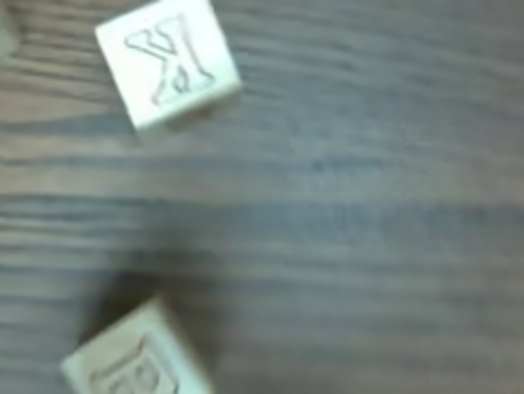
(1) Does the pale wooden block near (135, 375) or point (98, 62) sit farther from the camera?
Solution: point (98, 62)
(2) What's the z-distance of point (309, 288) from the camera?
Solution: 21.3 cm
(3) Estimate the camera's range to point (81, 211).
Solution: 20.7 cm
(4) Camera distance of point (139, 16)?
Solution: 18.1 cm
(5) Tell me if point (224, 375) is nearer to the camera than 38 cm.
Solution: yes
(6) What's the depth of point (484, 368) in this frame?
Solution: 21.6 cm
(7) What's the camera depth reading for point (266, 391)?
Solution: 21.0 cm
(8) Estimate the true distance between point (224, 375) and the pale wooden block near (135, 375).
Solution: 3.9 cm
